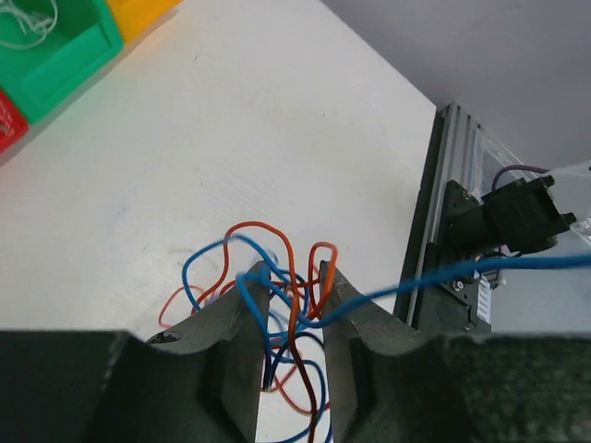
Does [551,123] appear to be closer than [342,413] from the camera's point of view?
No

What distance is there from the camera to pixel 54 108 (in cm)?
28.0

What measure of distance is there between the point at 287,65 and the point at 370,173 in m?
0.183

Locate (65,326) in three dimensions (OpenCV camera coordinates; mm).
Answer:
(-167, 71, 258)

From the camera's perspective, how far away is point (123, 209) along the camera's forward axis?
0.308 metres

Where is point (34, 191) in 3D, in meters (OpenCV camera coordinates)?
(-0.204, -0.028, 0.277)

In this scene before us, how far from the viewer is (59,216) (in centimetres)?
28.1

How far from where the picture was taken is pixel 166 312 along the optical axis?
11.67 inches

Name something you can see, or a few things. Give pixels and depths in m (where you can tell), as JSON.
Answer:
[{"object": "cables", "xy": [291, 262]}, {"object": "green bin", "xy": [66, 55], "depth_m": 0.281}]

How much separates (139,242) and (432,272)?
1.169 feet

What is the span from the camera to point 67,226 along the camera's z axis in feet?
0.922

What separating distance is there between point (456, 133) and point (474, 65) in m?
0.118

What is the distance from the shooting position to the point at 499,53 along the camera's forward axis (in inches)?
23.92

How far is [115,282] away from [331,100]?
37.0 centimetres

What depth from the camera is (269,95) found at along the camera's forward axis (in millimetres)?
447

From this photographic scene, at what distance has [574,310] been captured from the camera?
0.649 m

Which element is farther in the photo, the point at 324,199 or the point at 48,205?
the point at 324,199

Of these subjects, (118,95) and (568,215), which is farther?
(568,215)
